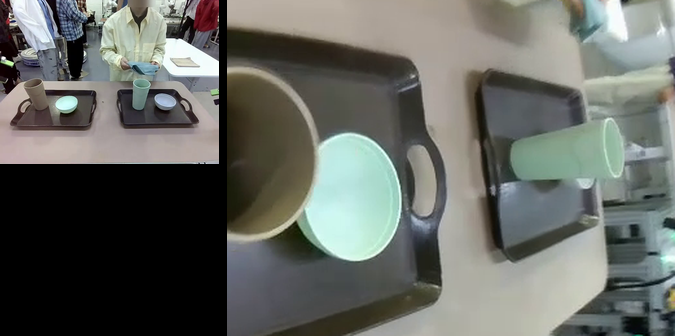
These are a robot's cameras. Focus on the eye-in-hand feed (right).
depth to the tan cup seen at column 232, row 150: 299 millimetres
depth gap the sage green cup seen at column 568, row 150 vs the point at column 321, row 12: 196 millimetres
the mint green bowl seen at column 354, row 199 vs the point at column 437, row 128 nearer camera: the mint green bowl seen at column 354, row 199
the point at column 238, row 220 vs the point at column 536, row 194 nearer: the point at column 238, row 220
